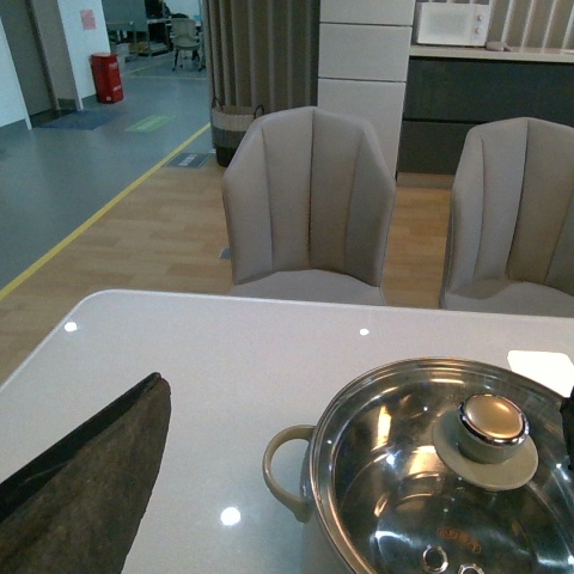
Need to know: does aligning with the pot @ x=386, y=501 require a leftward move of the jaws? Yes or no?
no

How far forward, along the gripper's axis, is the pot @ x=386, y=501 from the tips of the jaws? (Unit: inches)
7.7 in

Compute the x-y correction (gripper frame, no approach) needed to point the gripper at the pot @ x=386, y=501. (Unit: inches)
right 2.0 in and down 12.0 in

